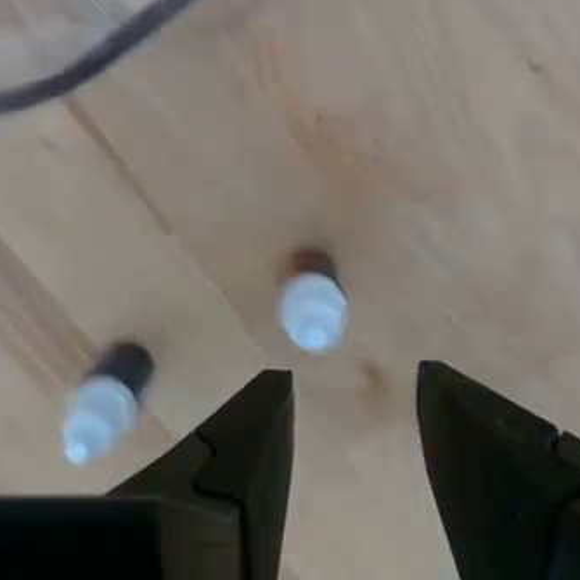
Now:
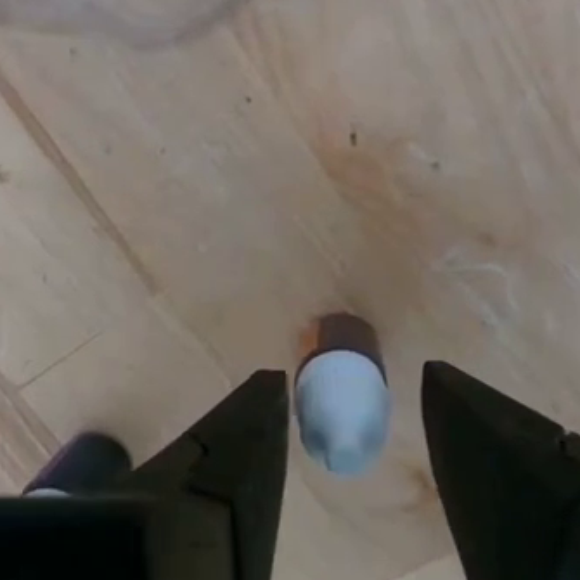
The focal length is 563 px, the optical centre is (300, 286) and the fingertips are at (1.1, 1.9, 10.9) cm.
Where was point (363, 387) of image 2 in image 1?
[327, 296]
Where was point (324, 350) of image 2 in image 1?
[297, 272]
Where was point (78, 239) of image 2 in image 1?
[110, 192]
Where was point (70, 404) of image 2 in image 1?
[104, 318]
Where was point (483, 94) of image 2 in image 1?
[412, 90]
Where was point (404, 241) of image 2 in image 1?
[355, 194]
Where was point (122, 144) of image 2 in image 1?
[145, 121]
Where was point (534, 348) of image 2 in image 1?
[449, 271]
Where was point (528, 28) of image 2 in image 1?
[444, 43]
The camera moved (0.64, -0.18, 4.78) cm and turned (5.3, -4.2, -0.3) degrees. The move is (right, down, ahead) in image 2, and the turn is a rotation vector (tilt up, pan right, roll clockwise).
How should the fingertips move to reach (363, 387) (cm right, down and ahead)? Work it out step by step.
Same point in image 1: (327, 296)
Lens distortion: small
Corrected for the turn = (327, 296) rotated by (-5.3, 4.2, 0.3) degrees = (369, 349)
Parallax in y = 349 - 387 = -38 px
Pixels from centre = 349 - 286 = 63 px
Depth = (focal length × move down - pixels from centre × move ahead) / parallax = (563 × (-0.18) - 63 × 4.78) / (-38) = (-101.34 - 301.14) / (-38) = -402.48 / (-38) = 10.6 cm
Right of the camera = (x - centre x) × depth / focal length = (363 - 300) × 10.6 / 563 = 1.2 cm
Down from the camera = (y - centre y) × depth / focal length = (387 - 286) × 10.6 / 563 = 1.9 cm
From the fingertips = (right, down, depth) - fingertips = (1.2, 1.9, 10.6) - (1.1, 1.9, 10.9) = (0.1, 0.0, -0.3) cm
Is that point where the fingertips would close? yes
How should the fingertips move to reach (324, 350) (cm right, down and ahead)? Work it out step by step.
Same point in image 1: (297, 272)
Lens distortion: small
Corrected for the turn = (297, 272) rotated by (-5.3, 4.2, 0.3) degrees = (338, 324)
Parallax in y = 324 - 350 = -26 px
Pixels from centre = 324 - 286 = 38 px
Depth = (focal length × move down - pixels from centre × move ahead) / parallax = (563 × (-0.18) - 38 × 4.78) / (-26) = (-101.34 - 181.64) / (-26) = -282.98 / (-26) = 10.9 cm
Right of the camera = (x - centre x) × depth / focal length = (324 - 300) × 10.9 / 563 = 0.5 cm
Down from the camera = (y - centre y) × depth / focal length = (350 - 286) × 10.9 / 563 = 1.2 cm
From the fingertips = (right, down, depth) - fingertips = (0.5, 1.2, 10.9) - (1.1, 1.9, 10.9) = (-0.6, -0.7, 0.0) cm
Is that point where the fingertips would close? yes
